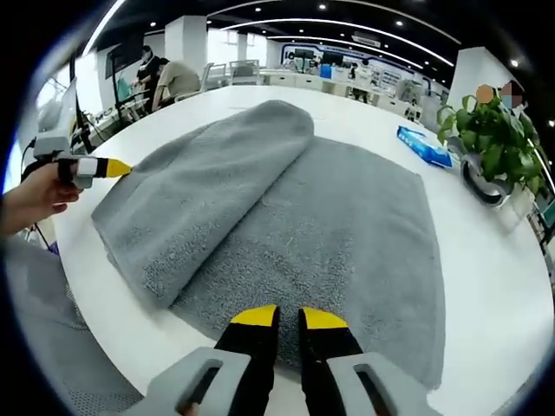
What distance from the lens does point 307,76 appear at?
195.8 cm

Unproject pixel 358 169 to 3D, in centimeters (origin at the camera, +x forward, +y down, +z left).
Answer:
(24.7, -7.7, -10.9)

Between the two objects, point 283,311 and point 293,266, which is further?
point 293,266

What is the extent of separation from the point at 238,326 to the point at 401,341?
11.8 cm

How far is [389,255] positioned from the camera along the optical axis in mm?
150

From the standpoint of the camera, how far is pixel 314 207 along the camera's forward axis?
0.183m

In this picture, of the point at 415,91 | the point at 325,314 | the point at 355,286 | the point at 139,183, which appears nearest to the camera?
the point at 325,314

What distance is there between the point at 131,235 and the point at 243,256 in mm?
114

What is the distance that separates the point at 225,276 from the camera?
12.7cm

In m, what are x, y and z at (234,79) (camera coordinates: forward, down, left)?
(2.020, -2.093, 0.736)

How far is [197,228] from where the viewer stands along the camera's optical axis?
13.5cm

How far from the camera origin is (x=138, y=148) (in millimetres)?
291

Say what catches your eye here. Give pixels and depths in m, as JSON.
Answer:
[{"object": "towel", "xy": [286, 208], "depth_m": 0.178}]

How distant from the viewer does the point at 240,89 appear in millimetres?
770

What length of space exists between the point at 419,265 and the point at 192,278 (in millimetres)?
206

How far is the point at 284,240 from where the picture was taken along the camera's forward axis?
0.153 m

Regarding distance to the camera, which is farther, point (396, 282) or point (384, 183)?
point (384, 183)

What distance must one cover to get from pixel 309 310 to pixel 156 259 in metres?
0.115
